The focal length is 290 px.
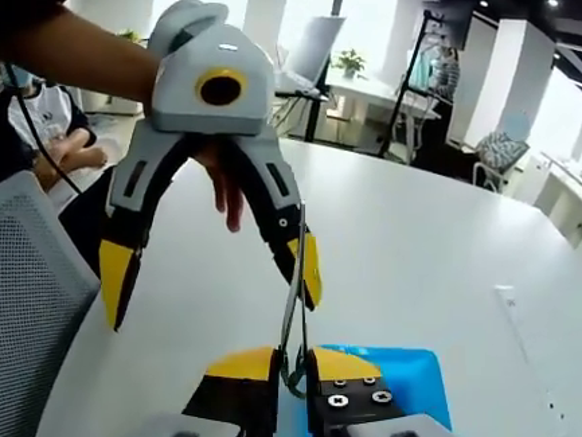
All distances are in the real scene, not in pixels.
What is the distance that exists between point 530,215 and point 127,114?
370.2 cm

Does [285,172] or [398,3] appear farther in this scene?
[398,3]

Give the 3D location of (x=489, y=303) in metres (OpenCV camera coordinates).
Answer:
(0.316, 0.134, 0.357)

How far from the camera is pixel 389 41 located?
3.236m

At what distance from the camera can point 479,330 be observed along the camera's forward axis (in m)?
0.310

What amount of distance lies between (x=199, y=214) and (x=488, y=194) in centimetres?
84.4

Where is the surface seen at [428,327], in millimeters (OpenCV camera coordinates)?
(172, 137, 309)

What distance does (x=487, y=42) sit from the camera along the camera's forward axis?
286.3cm

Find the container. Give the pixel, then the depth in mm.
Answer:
(410, 365), 227 mm

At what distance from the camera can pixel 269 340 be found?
26.7 cm

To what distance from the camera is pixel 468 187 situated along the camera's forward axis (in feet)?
2.439

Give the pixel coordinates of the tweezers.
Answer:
(295, 284)

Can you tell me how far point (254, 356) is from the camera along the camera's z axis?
0.097 m

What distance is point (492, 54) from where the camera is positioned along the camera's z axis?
291.7 centimetres

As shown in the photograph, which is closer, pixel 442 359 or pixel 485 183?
pixel 442 359

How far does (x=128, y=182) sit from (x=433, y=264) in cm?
43.0

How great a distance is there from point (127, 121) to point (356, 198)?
3044mm

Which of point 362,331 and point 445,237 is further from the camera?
point 445,237

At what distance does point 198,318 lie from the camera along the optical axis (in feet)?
0.889
